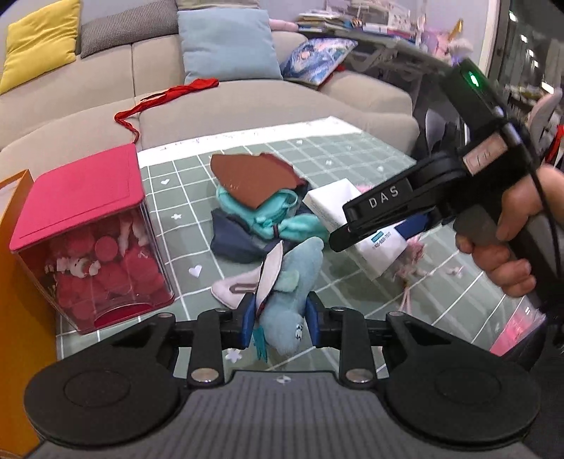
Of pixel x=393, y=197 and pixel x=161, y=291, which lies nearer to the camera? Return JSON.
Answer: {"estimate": "pixel x=393, y=197"}
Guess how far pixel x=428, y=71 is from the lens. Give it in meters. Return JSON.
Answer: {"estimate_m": 1.233}
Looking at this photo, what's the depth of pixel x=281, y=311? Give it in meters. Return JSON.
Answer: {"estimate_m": 0.128}
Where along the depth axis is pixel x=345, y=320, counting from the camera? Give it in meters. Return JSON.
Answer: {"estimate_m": 0.092}
